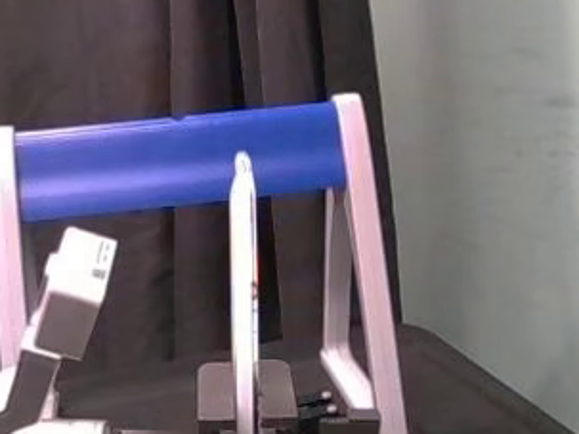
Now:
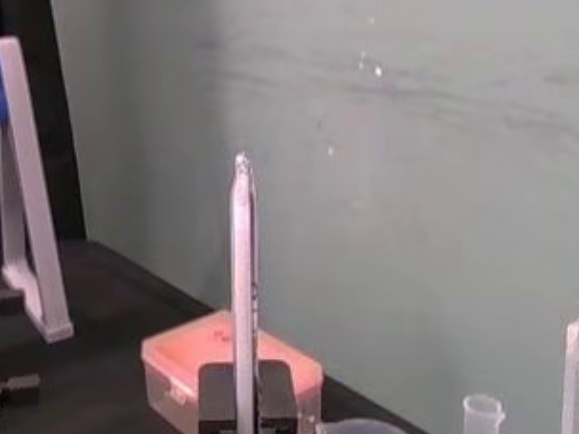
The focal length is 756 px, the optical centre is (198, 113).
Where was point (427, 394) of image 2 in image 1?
out of view
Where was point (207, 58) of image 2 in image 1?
[557, 119]
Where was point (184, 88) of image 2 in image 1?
[524, 153]
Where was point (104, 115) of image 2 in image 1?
[418, 176]
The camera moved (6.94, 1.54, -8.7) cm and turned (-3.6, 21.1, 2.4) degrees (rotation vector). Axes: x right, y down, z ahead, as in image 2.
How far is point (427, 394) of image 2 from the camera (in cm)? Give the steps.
In image 1: out of view, so can't triangulate
Estimated depth: about 90.6 cm
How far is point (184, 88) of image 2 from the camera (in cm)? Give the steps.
In image 1: (524, 153)
Lens distortion: small
With the camera's turn undone = (524, 153) rotated by (3.6, -21.1, -2.4) degrees = (228, 97)
Shift in x = 228 - 184 = 44 px
Pixels from centre = 228 - 198 = 30 px
Depth = (focal length * move right - pixels from centre * move ahead) / shift = (756 * 6.94 - 30 * (-8.7)) / 44 = (5246.64 - (-261)) / 44 = 5507.64 / 44 = 125.2 cm
